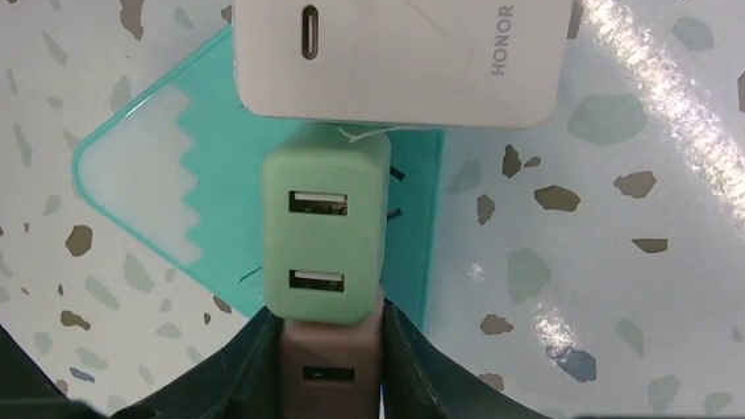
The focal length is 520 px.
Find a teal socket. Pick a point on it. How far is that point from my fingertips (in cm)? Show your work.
Where the fingertips would meet: at (332, 318), depth ~ 14.9 cm
Teal socket: at (324, 182), depth ~ 10.4 cm
Ahead = object depth - fingertip depth = 10.4 - 14.9 = -4.5 cm
Right of the fingertips ~ -0.1 cm
Down from the fingertips ~ -3.3 cm
Straight-line distance = sqrt(ahead**2 + right**2 + down**2) = sqrt((-4.5)**2 + (-0.1)**2 + (-3.3)**2) = 5.6 cm
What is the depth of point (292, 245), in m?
0.11
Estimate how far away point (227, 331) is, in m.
0.23
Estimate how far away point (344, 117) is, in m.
0.09
